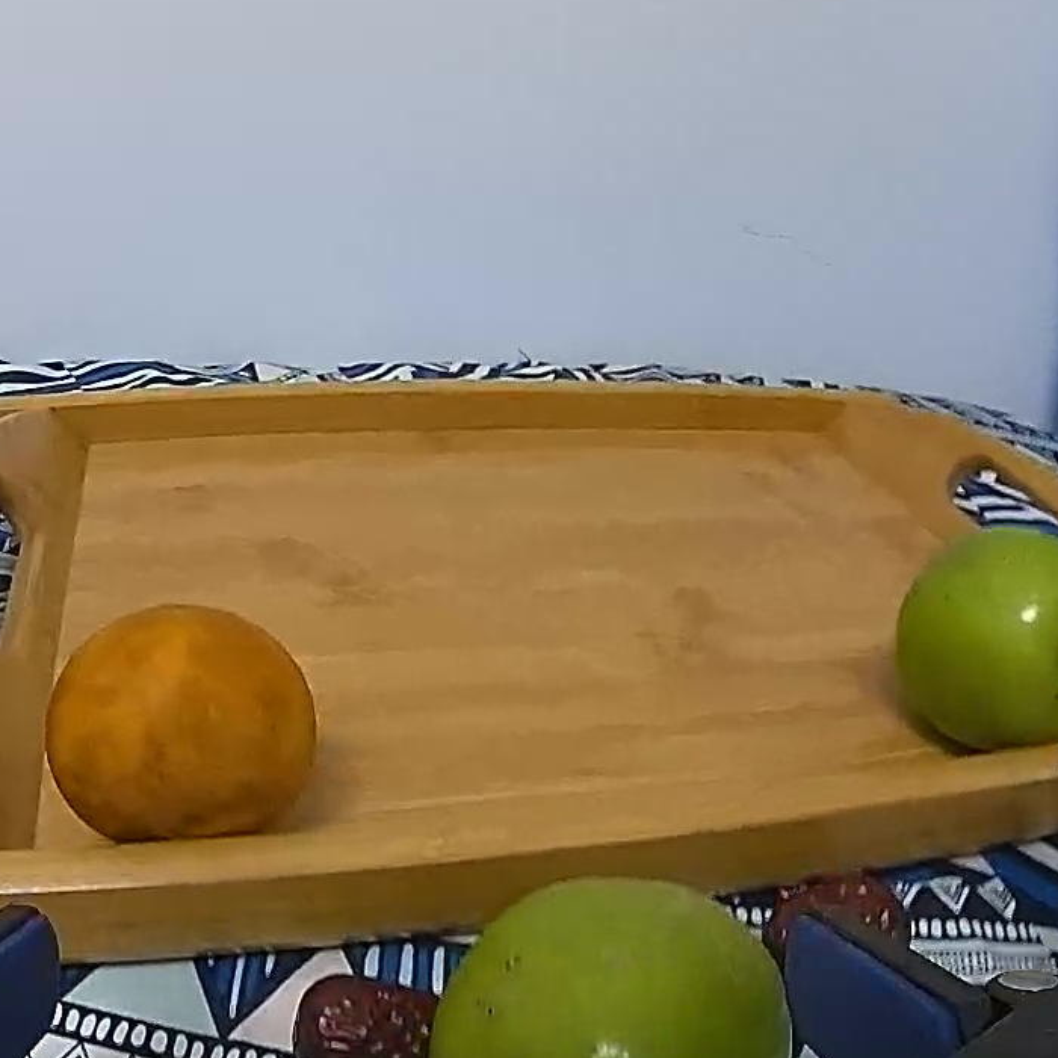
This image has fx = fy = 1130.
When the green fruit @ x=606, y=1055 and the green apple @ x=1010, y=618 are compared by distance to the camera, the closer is the green fruit.
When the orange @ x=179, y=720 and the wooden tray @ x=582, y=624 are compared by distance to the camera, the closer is the orange.
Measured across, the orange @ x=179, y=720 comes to 0.049 m.
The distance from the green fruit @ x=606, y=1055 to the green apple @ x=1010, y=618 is 0.155 m.
